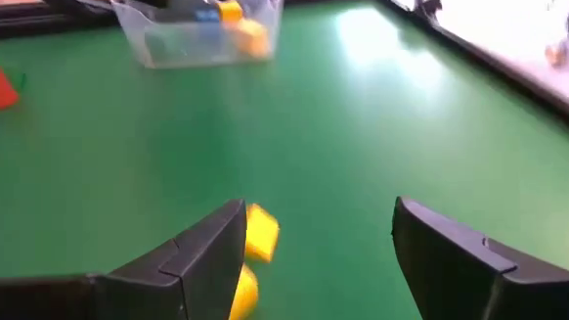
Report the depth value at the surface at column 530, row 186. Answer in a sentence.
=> Judging by eye, the surface at column 530, row 186 is 30.3 cm from the camera.
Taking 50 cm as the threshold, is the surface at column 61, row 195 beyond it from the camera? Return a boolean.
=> false
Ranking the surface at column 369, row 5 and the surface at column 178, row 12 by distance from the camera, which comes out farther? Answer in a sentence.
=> Of the surface at column 369, row 5 and the surface at column 178, row 12, the more distant from the viewpoint is the surface at column 369, row 5.
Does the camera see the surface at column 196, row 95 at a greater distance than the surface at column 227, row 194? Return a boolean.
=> true
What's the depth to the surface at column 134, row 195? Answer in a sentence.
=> The surface at column 134, row 195 has a depth from the camera of 27.1 cm.
